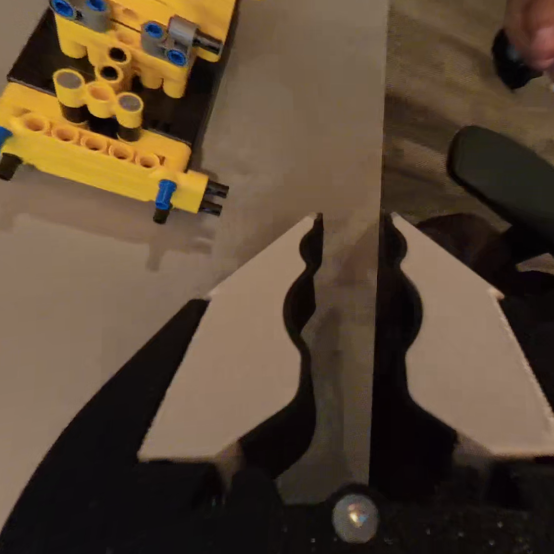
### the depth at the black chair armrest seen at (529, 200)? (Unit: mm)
357

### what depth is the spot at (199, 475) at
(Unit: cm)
6.5

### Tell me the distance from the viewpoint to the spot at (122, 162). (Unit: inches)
5.7

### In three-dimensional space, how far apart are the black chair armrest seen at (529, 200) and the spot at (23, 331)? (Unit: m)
0.398

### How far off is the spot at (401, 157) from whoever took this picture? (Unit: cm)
115.5

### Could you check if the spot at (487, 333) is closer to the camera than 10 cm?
yes

